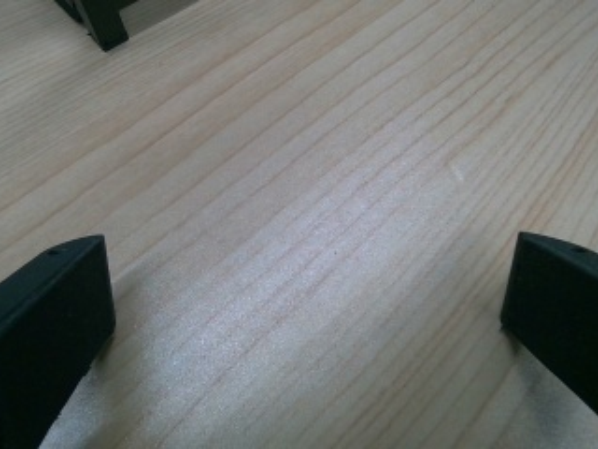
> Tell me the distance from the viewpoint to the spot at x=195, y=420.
Approximately 8.8 cm.
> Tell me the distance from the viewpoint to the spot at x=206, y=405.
Approximately 8.9 cm.
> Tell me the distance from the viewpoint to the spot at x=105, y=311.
Approximately 8.4 cm.
